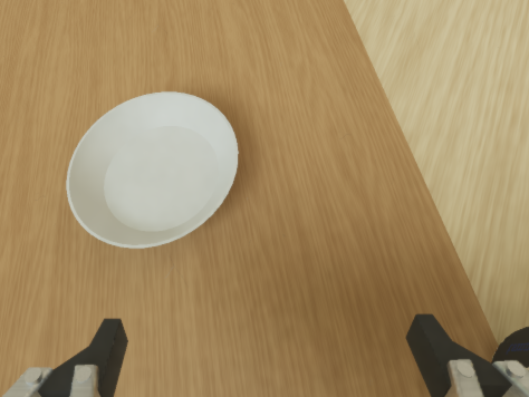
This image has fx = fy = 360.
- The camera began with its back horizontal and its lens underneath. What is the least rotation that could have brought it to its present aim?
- 24°
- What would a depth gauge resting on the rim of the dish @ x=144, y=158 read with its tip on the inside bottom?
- 0.019 meters
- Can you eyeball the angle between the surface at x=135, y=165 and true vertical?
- 90°
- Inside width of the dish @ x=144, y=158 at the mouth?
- 0.111 meters
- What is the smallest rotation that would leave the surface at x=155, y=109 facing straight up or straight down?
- 52°
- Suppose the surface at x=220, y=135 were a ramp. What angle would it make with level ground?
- 52°
